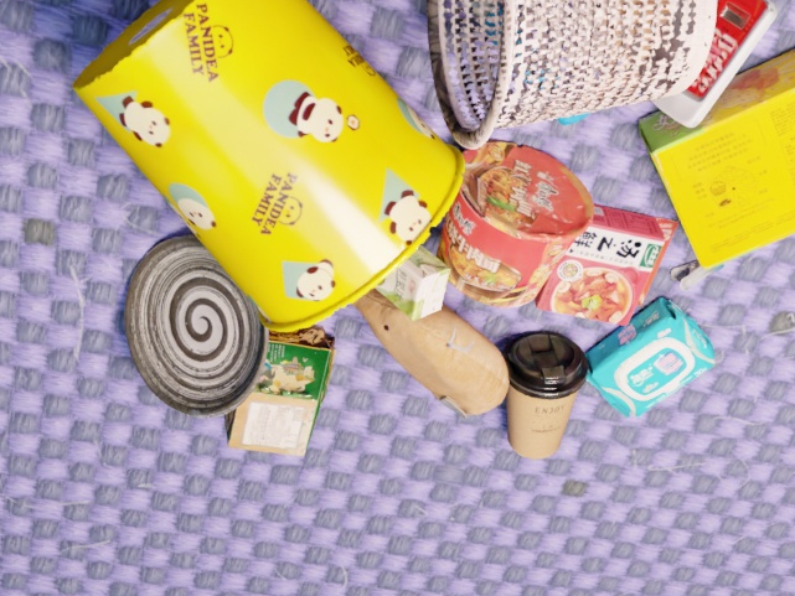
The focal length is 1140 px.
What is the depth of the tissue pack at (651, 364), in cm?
123.7
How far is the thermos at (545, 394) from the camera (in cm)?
122.6
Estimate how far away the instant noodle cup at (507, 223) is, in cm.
108.3
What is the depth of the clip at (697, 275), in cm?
120.2
